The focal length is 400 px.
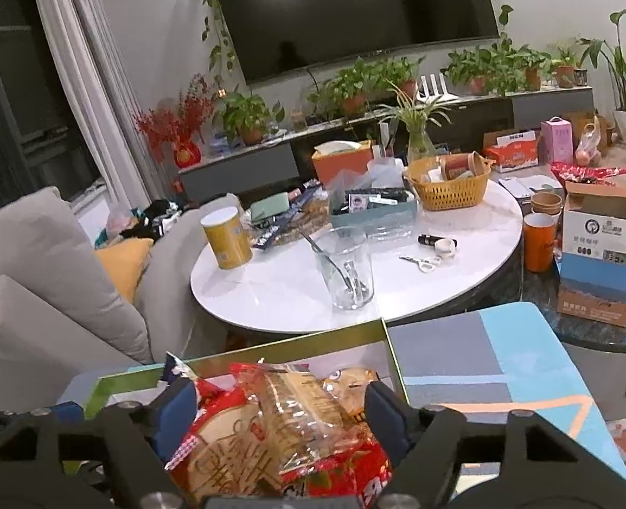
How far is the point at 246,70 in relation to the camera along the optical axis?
2.201 metres

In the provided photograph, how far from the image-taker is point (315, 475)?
0.206 m

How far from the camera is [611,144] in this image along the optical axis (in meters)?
2.076

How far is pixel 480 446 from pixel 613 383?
67.2cm

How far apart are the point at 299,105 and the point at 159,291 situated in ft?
6.020

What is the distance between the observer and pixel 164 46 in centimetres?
212.4

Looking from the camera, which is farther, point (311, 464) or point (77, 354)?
point (77, 354)

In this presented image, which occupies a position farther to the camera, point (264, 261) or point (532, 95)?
point (532, 95)

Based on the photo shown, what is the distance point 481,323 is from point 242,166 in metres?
2.061

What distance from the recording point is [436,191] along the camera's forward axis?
0.821m

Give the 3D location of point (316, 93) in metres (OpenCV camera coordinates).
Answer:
(0.032, -0.941, 2.219)

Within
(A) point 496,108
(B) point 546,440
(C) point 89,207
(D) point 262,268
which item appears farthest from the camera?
(A) point 496,108

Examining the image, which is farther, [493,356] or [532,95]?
[532,95]

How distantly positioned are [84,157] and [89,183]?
16.5cm

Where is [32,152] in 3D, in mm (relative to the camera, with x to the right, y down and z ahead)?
(-1378, -544, 1613)

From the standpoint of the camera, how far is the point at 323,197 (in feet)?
3.230

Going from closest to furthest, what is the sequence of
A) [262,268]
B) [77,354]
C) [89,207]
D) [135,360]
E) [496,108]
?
1. [77,354]
2. [135,360]
3. [262,268]
4. [89,207]
5. [496,108]

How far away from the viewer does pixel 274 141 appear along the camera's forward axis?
2.218m

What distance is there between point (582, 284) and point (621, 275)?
72 millimetres

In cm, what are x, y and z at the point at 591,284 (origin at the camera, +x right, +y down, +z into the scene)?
(44.6, 3.7, 53.1)

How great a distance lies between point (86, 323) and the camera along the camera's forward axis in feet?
1.835

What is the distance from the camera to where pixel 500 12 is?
198.4cm

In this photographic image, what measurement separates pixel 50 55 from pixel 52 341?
216.9 centimetres
